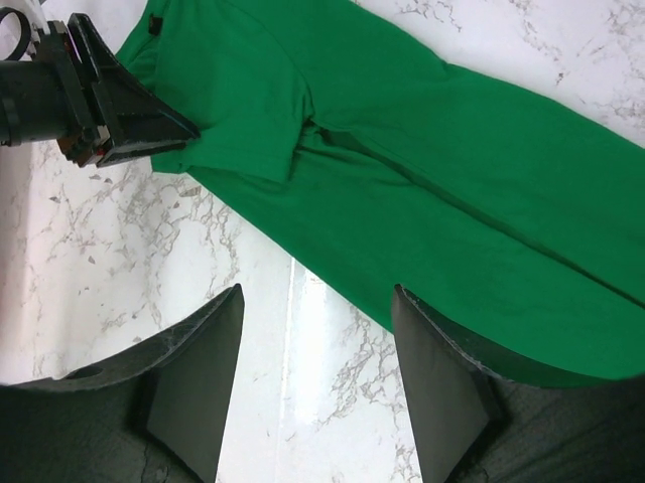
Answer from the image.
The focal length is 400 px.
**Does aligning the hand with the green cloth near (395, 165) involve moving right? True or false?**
true

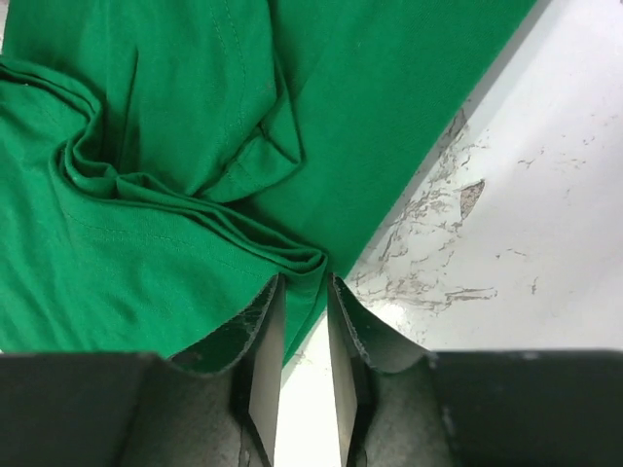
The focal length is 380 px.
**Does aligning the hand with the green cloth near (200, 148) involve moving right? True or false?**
false

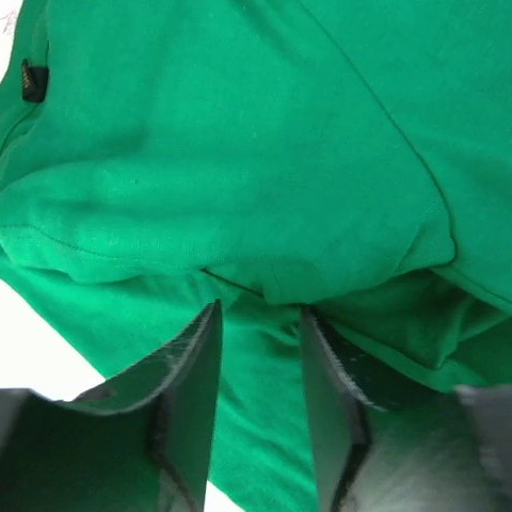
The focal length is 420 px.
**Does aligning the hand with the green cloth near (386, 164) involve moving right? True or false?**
true

